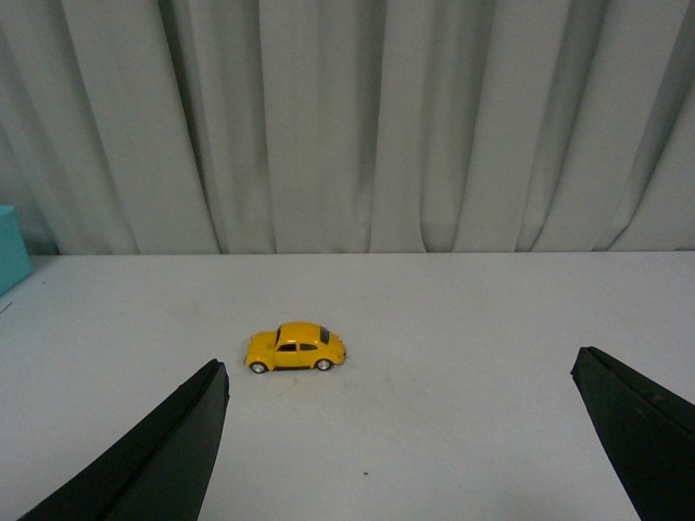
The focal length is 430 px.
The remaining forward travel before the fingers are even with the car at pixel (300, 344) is 252 mm.
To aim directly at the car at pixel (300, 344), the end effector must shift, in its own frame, down.
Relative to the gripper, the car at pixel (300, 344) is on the left.
